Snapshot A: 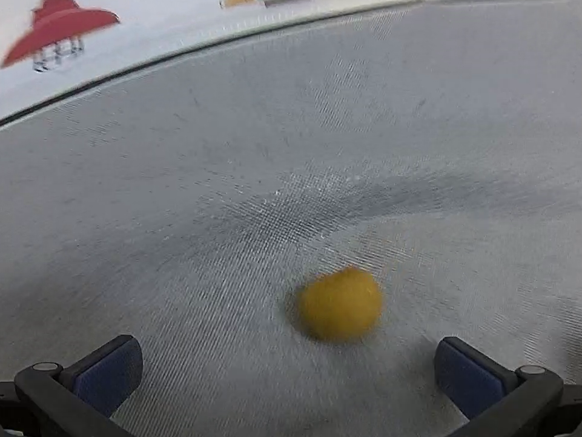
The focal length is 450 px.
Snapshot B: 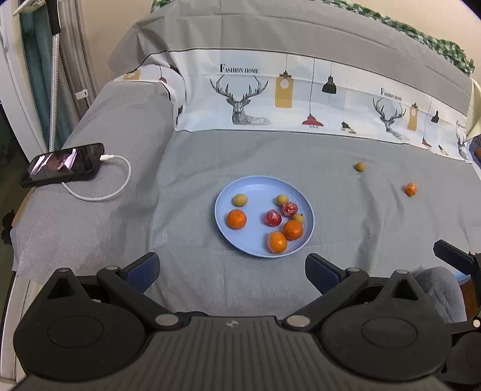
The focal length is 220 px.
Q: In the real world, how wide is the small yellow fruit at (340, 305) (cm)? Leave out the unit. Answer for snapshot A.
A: 3.4
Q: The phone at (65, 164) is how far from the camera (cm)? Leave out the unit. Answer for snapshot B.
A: 27.3
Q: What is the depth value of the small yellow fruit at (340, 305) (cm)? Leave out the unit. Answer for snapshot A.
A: 15.2
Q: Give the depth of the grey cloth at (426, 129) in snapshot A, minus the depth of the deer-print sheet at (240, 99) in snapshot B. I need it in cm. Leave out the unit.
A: -48.6
